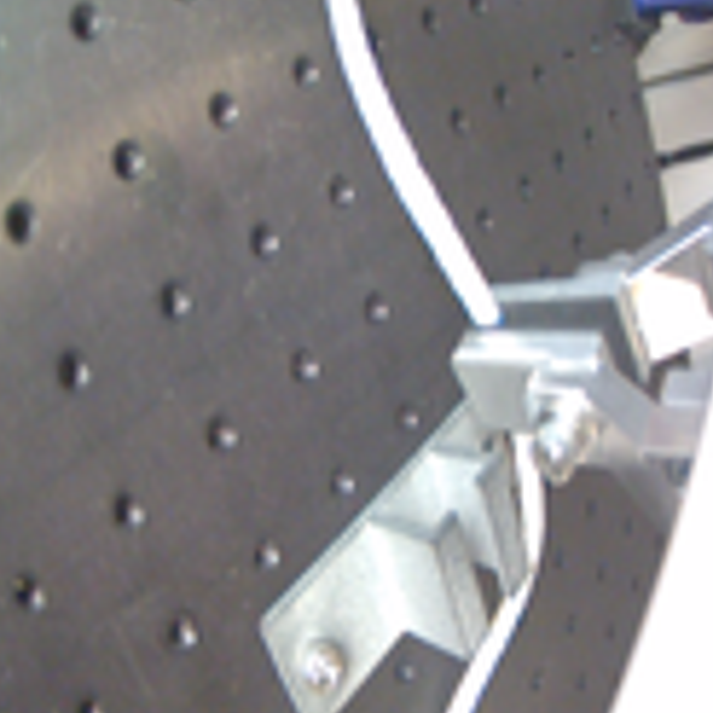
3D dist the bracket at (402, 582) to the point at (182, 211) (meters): 0.08
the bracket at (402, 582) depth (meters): 0.15
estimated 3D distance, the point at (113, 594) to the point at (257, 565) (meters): 0.03
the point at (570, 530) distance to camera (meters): 0.21
